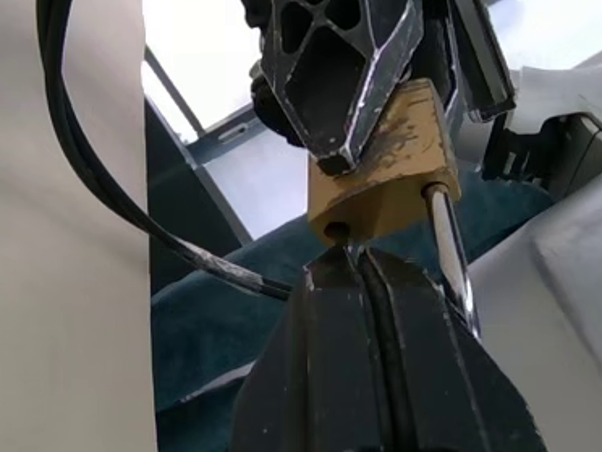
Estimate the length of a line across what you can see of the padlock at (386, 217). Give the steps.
Actual size ≈ 2.3 cm
Opposite edges: (314, 228), (451, 208)
Apparent size = √((451 - 314)² + (228 - 208)²) = 138 px
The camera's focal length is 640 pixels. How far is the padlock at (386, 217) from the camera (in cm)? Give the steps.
Depth = focal length × actual size / apparent size = 640 × 2.3 / 138 = 10.7 cm
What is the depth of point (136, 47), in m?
0.485
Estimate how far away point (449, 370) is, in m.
0.068
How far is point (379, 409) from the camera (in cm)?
6.5
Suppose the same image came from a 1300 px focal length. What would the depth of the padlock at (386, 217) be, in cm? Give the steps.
Depth = focal length × actual size / apparent size = 1300 × 2.3 / 138 = 21.7 cm
